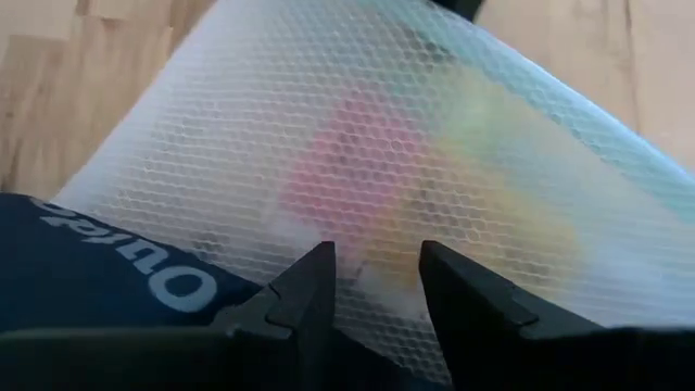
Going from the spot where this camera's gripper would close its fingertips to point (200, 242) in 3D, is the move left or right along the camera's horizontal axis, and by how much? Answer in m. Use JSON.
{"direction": "left", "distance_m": 0.067}

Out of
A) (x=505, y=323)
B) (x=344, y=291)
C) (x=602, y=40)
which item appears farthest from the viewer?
(x=602, y=40)

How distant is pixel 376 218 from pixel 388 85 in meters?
0.055

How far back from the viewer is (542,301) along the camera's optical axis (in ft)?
0.220

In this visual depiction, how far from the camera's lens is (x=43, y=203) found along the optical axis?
0.454ft

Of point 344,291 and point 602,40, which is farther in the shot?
point 602,40

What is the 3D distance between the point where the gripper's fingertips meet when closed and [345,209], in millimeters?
34

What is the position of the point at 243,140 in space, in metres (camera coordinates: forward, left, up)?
(0.142, 0.043, 0.023)

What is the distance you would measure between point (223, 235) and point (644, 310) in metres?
0.164

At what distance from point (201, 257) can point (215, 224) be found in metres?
0.014

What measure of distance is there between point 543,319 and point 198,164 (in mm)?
128

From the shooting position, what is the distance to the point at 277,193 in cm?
13.8

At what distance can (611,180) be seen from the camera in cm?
14.2

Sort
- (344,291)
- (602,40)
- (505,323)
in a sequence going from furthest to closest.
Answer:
(602,40)
(344,291)
(505,323)

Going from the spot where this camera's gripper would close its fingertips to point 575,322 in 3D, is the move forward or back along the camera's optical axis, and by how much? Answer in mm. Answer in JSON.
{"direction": "back", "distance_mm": 50}

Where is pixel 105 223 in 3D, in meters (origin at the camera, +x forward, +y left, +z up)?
(0.136, 0.096, -0.010)

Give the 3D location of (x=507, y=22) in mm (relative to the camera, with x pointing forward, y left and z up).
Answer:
(174, -78, 88)

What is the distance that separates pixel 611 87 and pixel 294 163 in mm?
159

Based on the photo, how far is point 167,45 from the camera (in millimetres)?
158

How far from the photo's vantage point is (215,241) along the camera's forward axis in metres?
0.134

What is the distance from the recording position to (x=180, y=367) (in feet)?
0.115

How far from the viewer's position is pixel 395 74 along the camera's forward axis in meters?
0.144

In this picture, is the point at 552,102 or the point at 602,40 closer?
the point at 552,102

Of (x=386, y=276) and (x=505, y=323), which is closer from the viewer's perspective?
(x=505, y=323)

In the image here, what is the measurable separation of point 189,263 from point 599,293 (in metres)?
0.156

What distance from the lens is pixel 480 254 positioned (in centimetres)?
13.8

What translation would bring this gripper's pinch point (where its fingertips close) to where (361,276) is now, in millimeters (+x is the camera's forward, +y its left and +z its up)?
(24, 6, -10)
